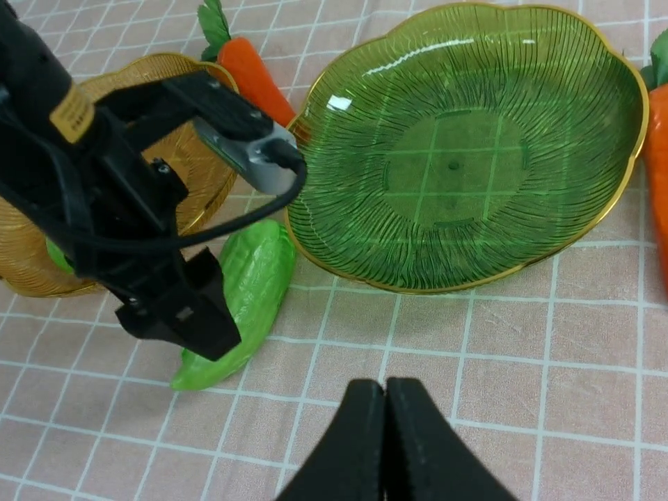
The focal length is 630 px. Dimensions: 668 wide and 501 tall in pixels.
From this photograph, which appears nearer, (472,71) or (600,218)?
(600,218)

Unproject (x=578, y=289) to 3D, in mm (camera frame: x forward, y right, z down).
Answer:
(371, 146, 23)

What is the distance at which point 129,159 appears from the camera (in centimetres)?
30.9

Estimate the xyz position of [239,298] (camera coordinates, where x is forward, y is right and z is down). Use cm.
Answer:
(41.6, -6.2, 3.2)

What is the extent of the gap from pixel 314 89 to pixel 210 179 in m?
0.110

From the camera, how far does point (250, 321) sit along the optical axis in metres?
0.413

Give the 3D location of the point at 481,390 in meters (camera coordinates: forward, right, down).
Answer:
(0.361, 0.086, 0.081)

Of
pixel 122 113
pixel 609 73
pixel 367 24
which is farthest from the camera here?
pixel 367 24

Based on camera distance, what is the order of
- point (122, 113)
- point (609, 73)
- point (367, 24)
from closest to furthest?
point (122, 113)
point (609, 73)
point (367, 24)

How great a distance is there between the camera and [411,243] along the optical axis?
16.95 inches

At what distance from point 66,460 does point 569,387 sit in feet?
1.111

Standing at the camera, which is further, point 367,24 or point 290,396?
point 367,24

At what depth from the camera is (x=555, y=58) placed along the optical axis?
45.1 cm

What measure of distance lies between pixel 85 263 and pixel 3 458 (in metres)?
0.256

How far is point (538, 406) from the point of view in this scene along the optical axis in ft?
1.133

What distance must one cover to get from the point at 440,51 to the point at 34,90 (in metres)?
0.313

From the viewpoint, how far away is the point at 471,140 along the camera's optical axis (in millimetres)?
459

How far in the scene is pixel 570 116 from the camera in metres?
0.434

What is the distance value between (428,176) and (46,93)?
0.266 meters

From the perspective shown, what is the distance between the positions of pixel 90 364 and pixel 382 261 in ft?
0.774

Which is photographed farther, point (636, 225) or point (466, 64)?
point (466, 64)

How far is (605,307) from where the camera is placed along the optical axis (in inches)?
14.12

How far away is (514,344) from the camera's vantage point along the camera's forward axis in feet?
1.207
